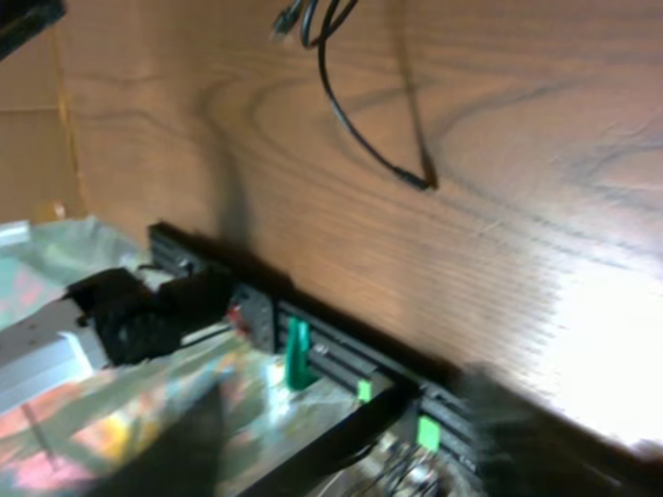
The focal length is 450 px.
What's the depth to point [253, 69] (centimeters)?
Answer:
41.0 cm.
Which has more distance from the camera: point [452, 239] or point [137, 298]?
Answer:
Point [137, 298], I'd say.
Does point [517, 431] appear deeper in the image than point [183, 171]?
Answer:
no
What's the distance to point [55, 361] from the camera position (centimeters)?
Answer:
It's 37.5 cm away.
Let me know the depth of point [205, 229]. [centimeters]
Answer:
It's roughly 55.5 cm from the lens.
how far between point [183, 171] and point [517, 431]
[centimeters]
Answer:
That's roughly 46.0 cm.
